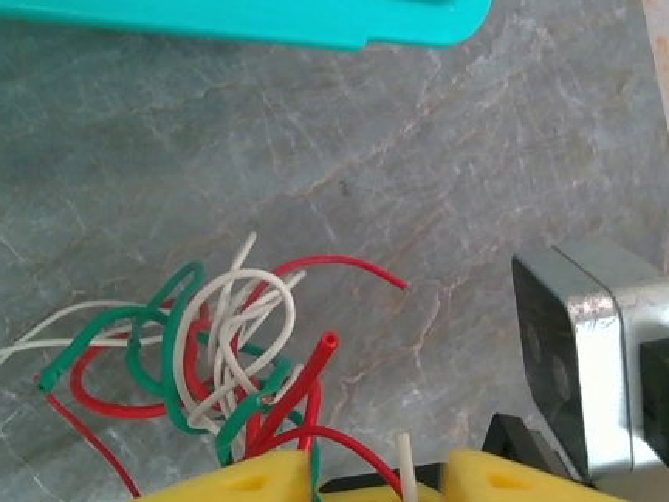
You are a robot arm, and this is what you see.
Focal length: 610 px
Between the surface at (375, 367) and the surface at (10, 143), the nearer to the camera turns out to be the surface at (10, 143).
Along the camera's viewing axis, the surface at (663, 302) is 0.109 meters out.
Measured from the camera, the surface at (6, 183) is 0.208 meters away.
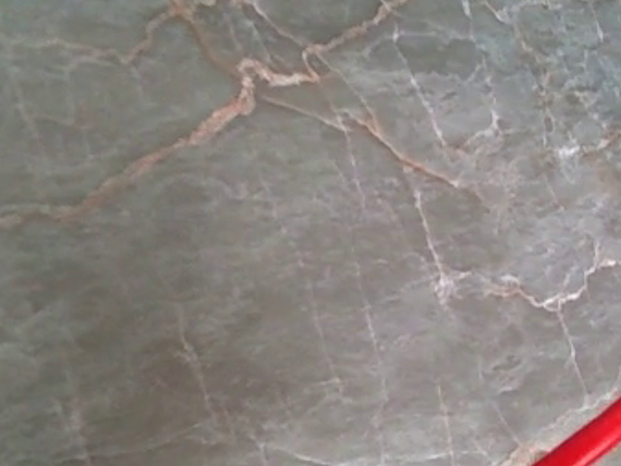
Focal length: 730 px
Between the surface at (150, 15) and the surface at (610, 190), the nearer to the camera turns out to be the surface at (150, 15).
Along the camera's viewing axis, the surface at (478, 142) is 0.145 meters out.
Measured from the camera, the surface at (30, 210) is 0.124 meters away.
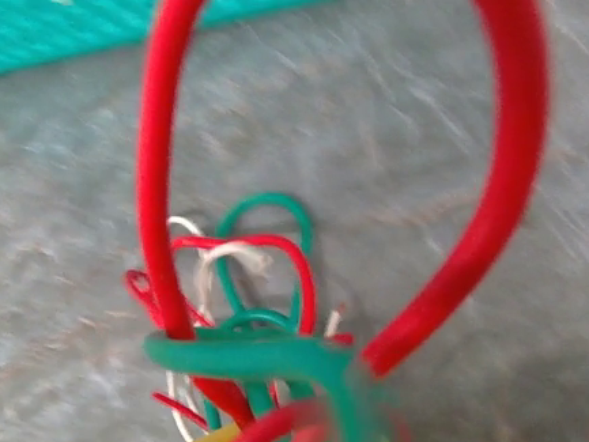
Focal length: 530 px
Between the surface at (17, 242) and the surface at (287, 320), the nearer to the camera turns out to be the surface at (287, 320).
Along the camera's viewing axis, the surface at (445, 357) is 0.116 meters out.
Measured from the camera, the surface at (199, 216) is 0.158 meters away.
